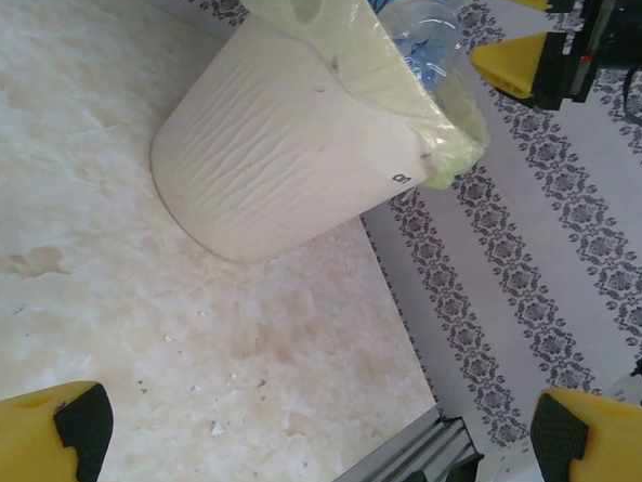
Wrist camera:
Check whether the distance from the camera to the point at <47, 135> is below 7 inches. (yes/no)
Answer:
no
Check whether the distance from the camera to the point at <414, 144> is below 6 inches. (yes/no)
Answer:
no
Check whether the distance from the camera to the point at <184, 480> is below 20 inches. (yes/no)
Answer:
yes
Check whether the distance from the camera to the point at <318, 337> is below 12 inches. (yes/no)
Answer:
no
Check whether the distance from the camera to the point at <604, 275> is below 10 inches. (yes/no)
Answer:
no
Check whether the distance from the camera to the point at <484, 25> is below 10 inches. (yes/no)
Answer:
no
